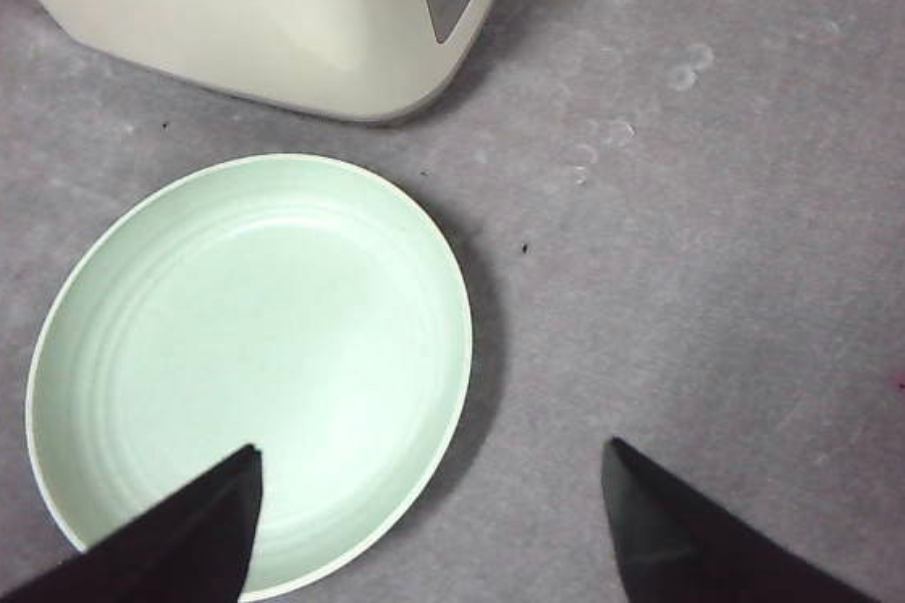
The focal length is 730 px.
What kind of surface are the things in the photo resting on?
They are on a flat grey surface with a few small specks and marks on it.
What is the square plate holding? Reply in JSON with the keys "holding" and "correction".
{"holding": null, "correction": "The plate is round, not square, and there is no food or object resting on it."}
how much do we shift the wrist sideways to center the fingers on the mint-green plate located at x=249, y=356
Report lengths in metres.
Looks like 0.085 m left.
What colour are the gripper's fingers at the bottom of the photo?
Black or very dark grey
The mint-green plate located at x=249, y=356 is how far from the camera in metres?
Around 0.339 m.
